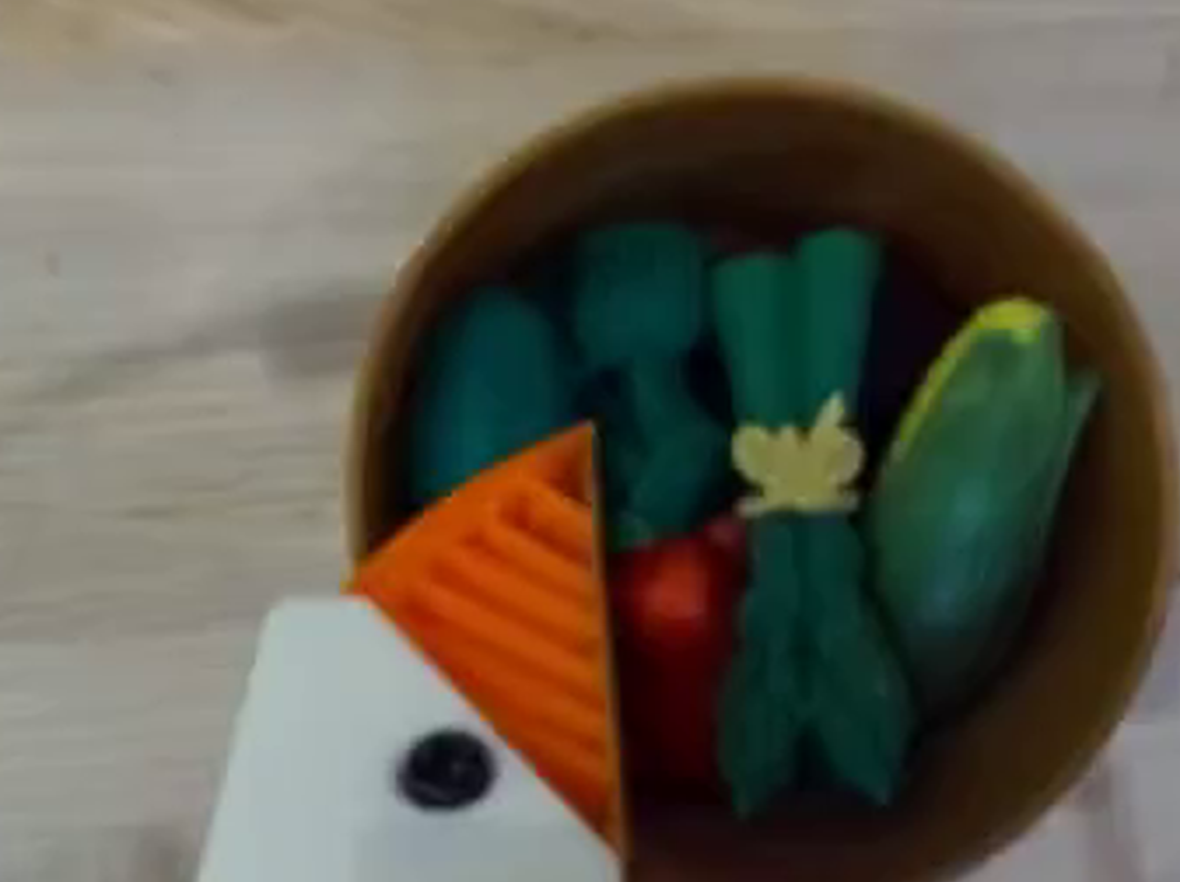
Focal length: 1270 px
From where this photo was taken, how far away is the vegetable at pixel (964, 495)? A rough figure will do. Spell it out.
Nine inches
Whats the length of the vegetable at pixel (964, 495)
A rough figure will do. Spell it out.
Three inches
